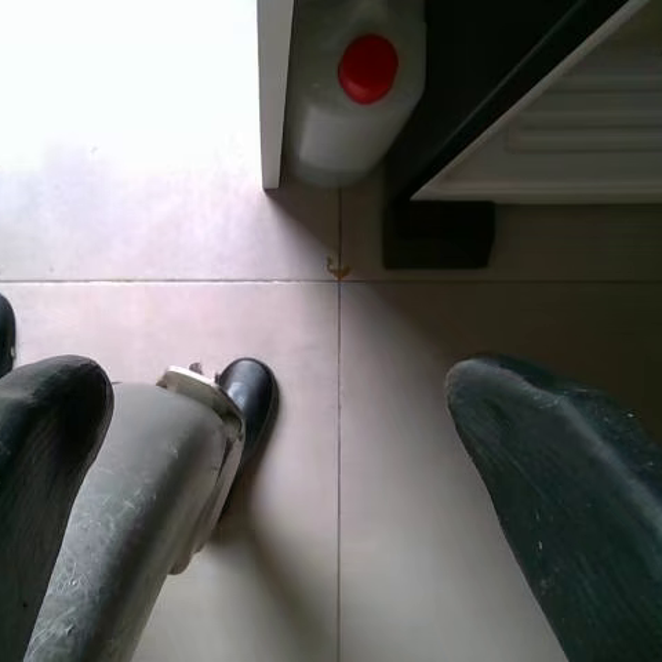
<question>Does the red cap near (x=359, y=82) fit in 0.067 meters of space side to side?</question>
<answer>yes</answer>
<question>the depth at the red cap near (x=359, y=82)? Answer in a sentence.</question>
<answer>The distance from the camera to the red cap near (x=359, y=82) is 15.5 inches.</answer>
